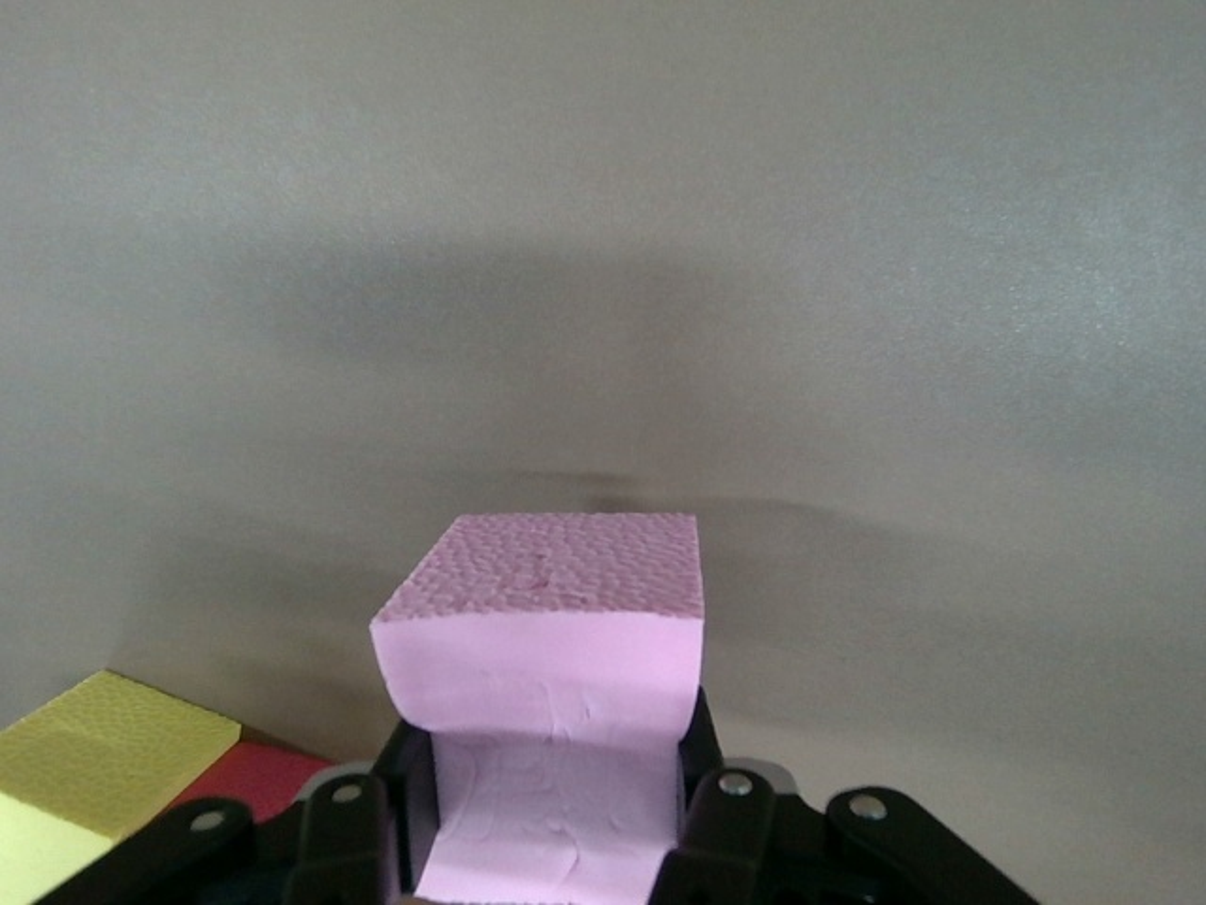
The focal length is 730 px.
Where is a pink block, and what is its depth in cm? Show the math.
Position in the image: (541, 640)
Opposite edges: (400, 709), (690, 709)
Size in pixels = 690 - 400 = 290 px
Physical size ~ 5.2 cm
Depth = focal length * physical size / size in pixels = 730 * 5.2 / 290 = 13.1 cm
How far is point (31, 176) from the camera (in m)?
0.236
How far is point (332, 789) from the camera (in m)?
0.114
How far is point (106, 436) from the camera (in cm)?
25.3
